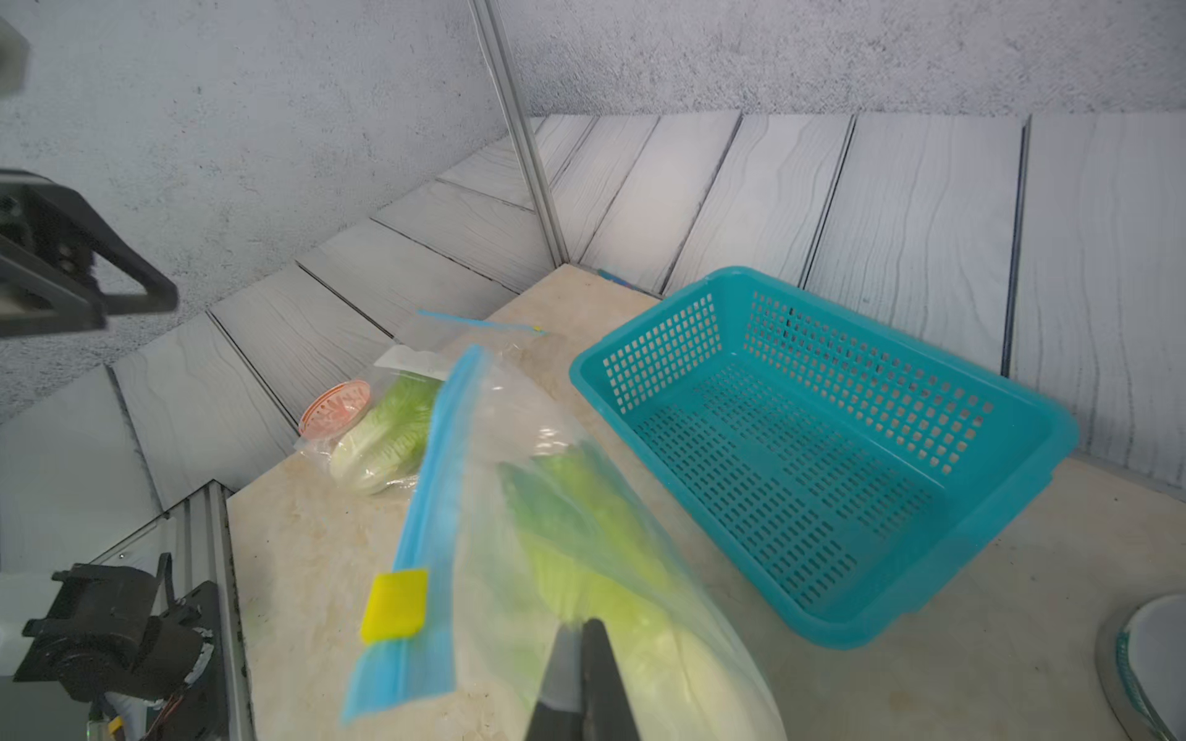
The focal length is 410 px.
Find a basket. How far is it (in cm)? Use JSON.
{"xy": [846, 454], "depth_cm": 41.2}
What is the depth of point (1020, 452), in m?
0.298
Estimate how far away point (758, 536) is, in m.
0.389
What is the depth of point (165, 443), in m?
0.597
